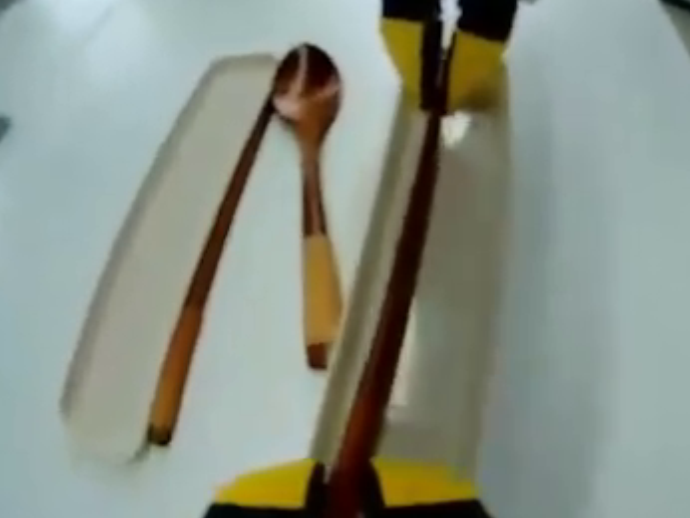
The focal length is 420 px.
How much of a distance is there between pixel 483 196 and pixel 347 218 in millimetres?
61

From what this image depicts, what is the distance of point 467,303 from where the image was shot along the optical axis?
0.512 ft

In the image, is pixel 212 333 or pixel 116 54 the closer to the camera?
pixel 212 333

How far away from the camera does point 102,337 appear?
0.17 metres

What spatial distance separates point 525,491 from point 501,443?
21 mm

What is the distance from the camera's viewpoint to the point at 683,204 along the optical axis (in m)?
0.16

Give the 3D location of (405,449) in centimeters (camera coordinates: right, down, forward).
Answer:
(2.1, 6.7, 13.5)

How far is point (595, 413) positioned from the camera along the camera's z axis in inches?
5.09

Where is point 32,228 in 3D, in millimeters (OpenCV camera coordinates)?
(-207, -23, 219)

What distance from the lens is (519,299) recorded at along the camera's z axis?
0.507 feet

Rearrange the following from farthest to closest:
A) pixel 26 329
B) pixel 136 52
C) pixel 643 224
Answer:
1. pixel 136 52
2. pixel 26 329
3. pixel 643 224

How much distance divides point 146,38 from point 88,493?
347 mm

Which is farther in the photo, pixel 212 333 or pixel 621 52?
pixel 621 52

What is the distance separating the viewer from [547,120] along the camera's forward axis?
0.19 m

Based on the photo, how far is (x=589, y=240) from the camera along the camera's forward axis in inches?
6.33

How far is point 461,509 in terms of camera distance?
0.235ft

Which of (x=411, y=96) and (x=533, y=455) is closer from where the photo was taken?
(x=533, y=455)

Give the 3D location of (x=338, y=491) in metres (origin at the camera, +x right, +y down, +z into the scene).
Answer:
(-0.002, 0.068, 0.109)

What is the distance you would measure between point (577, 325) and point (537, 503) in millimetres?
71

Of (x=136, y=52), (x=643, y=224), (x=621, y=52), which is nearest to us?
(x=643, y=224)

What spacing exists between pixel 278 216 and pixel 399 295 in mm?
72

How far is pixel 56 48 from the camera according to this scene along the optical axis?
355 mm

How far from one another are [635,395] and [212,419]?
169 mm
